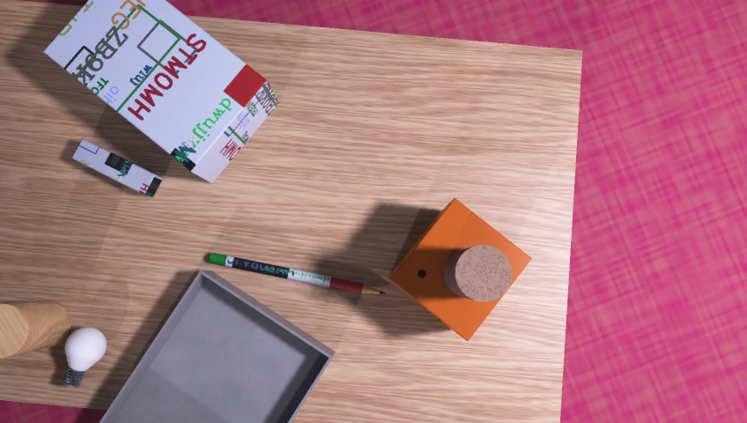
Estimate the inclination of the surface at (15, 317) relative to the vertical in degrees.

approximately 90°

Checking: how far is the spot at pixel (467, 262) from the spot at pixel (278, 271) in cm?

approximately 16.5 cm

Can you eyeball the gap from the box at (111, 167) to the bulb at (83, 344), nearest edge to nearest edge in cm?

approximately 9.8 cm

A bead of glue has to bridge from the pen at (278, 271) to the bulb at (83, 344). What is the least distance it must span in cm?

approximately 8.7 cm

